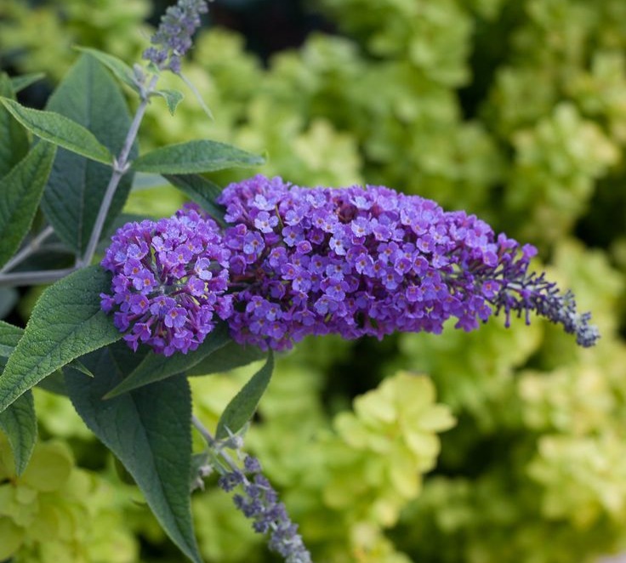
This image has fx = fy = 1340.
- Width of the butterfly bush flower cluster at pixel 321,270 greater than 9 centimetres?
- No.
- What is the length of the butterfly bush flower cluster at pixel 321,270 at its widest or tallest, whichever is longer? Answer in centimetres. Roughly is fine. Don't use digits.
- Thirteen centimetres.
- In the real world, how long is the flower stem at pixel 117,174? Answer in centimetres. Roughly is fine. Don't use digits.
- Six centimetres.
- How far does the camera sit from the butterfly bush flower cluster at pixel 321,270? Answer in centimetres. Roughly is fine. Don't use digits.
- Thirty-seven centimetres.
